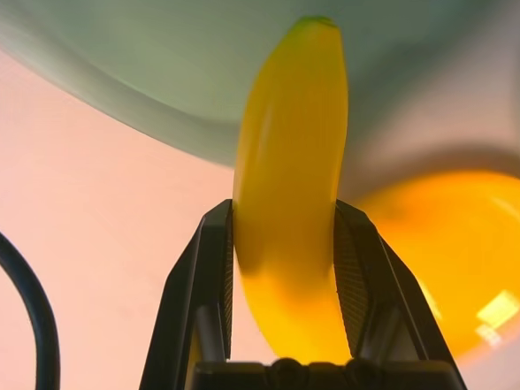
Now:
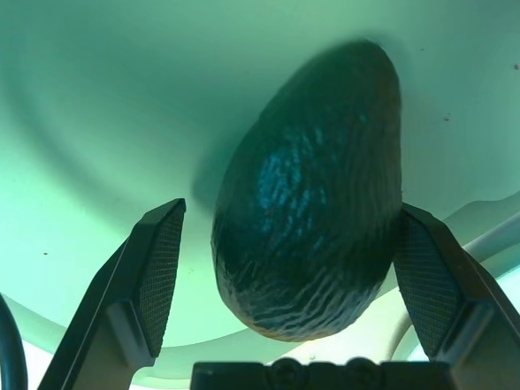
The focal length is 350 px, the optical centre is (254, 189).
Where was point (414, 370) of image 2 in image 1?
on the gripper
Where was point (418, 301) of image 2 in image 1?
on the gripper
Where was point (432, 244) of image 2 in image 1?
on the gripper
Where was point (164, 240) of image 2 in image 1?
on the gripper
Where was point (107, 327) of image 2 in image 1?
on the gripper
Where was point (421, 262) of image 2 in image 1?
on the gripper
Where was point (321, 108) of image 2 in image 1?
out of view
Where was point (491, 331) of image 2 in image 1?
on the gripper
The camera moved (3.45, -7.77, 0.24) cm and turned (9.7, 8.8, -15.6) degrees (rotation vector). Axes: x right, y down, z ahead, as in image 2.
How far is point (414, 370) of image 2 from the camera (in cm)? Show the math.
Match in image 1: it moves with the camera, so can't triangulate
Depth by eye ≈ 6.2 cm
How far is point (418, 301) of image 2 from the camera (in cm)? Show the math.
Match in image 1: it moves with the camera, so can't triangulate
Depth by eye ≈ 10.0 cm
